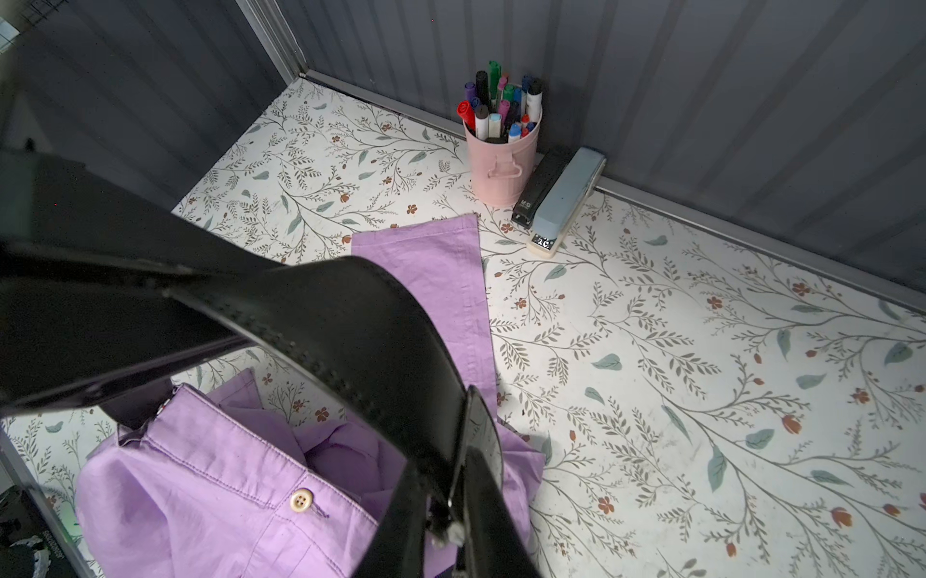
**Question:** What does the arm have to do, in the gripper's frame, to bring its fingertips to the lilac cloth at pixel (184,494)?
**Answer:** 0.200 m to the left, 0.154 m down and 0.087 m forward

